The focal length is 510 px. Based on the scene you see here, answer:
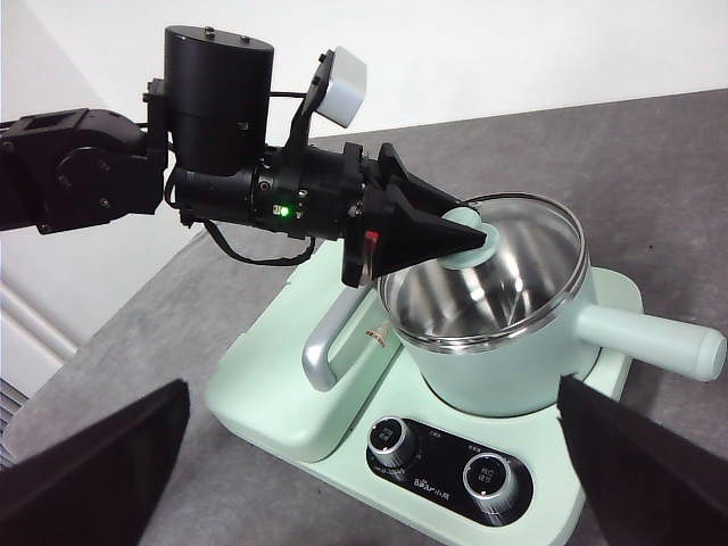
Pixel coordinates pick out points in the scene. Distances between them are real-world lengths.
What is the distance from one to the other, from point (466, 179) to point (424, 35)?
10.05 inches

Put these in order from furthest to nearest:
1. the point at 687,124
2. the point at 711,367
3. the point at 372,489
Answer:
the point at 687,124
the point at 372,489
the point at 711,367

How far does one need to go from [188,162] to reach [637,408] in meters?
0.373

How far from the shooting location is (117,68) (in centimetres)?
125.7

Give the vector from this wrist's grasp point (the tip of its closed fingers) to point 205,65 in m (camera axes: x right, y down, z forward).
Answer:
(-0.088, -0.137, 0.145)

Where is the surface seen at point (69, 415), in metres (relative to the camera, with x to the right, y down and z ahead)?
(-0.429, 0.205, 0.730)

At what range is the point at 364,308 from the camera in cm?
46.1

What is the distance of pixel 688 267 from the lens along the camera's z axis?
47.5cm

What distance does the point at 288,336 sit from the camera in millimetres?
509

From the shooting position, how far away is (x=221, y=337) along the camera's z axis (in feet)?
2.346

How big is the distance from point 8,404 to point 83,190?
54.70 inches

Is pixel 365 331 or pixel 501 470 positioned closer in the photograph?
pixel 501 470

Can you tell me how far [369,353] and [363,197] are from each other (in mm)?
179

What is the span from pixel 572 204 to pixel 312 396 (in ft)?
1.249

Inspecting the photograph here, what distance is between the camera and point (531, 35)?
0.726 meters

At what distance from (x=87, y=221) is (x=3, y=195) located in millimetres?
43

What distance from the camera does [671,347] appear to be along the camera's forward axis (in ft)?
0.984

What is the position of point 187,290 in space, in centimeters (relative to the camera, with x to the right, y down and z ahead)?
(-30.8, 3.2, 85.2)

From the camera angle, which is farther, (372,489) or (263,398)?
(263,398)

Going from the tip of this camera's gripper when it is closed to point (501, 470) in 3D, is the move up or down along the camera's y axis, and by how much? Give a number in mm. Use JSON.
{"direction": "down", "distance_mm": 101}

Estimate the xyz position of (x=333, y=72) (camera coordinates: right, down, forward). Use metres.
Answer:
(-0.023, -0.116, 0.300)

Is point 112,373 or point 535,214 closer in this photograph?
point 535,214

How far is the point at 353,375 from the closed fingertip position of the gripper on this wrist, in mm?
322

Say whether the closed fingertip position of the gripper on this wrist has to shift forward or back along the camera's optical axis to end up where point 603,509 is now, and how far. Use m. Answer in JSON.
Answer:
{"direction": "back", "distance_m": 0.021}

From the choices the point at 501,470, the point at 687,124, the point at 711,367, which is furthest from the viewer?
the point at 687,124

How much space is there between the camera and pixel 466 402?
1.285ft

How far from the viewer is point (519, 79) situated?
78.1 cm
